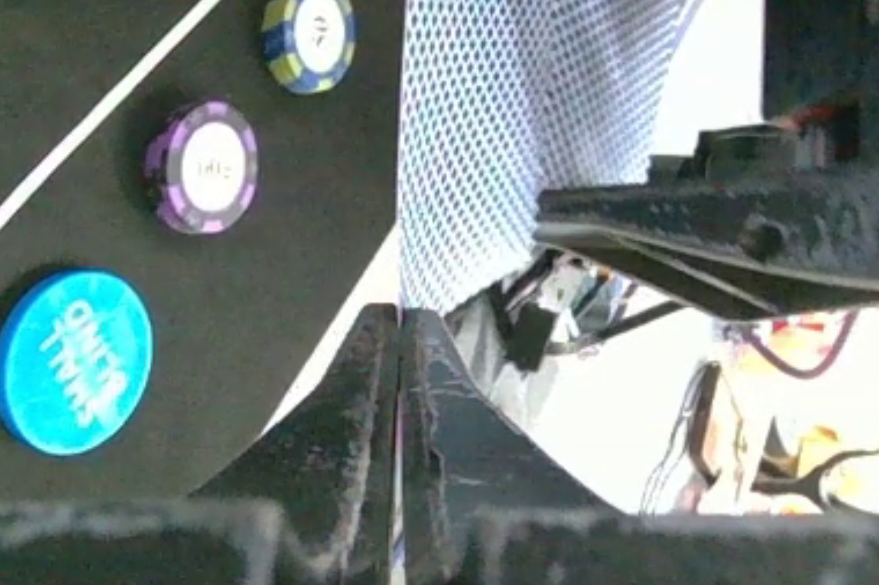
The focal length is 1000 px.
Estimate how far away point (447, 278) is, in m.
0.19
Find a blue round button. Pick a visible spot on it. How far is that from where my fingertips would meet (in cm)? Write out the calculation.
Where the fingertips would meet: at (398, 321), depth ≈ 14.9 cm
Blue round button: at (77, 338), depth ≈ 27.0 cm
Forward = object depth - fingertip depth = 27.0 - 14.9 = 12.1 cm
Right of the fingertips ≈ -8.9 cm
Down from the fingertips ≈ 1.9 cm
Total distance = √(forward² + right² + down²) = √(12.1² + (-8.9)² + 1.9²) = 15.1 cm
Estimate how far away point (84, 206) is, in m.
0.28
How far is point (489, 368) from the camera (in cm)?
48.4
